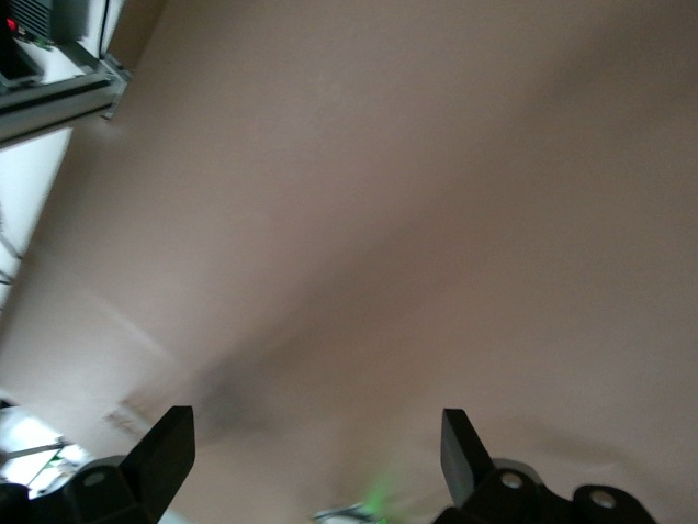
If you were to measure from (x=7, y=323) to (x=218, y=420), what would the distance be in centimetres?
59.3

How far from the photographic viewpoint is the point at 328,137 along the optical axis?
1.748ft

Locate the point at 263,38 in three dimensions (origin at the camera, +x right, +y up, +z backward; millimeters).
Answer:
(-99, 258, -490)

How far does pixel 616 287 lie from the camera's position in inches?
20.61

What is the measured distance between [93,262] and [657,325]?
0.932m

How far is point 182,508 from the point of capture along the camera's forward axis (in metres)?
1.384

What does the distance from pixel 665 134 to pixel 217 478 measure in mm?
1257

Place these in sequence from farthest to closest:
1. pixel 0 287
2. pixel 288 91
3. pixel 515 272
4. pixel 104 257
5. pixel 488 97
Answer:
pixel 0 287
pixel 104 257
pixel 515 272
pixel 288 91
pixel 488 97

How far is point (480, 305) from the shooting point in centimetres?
60.0

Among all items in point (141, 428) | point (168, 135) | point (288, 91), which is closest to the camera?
point (288, 91)

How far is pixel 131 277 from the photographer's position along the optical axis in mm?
805

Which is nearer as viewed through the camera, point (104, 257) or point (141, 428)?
point (104, 257)

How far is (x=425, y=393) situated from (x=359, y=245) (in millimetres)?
304

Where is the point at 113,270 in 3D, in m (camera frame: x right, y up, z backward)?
(-0.451, -0.017, -0.810)

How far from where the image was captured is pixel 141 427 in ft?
3.713

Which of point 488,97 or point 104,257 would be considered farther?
point 104,257

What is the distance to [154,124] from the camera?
0.598 metres

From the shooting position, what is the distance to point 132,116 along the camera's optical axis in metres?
0.602

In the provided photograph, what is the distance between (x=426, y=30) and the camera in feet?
1.434

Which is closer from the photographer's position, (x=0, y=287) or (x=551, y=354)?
(x=551, y=354)

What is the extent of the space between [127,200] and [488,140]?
56.6 cm

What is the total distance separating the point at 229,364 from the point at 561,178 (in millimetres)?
684

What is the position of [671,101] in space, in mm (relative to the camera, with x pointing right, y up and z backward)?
(312, 155, -407)
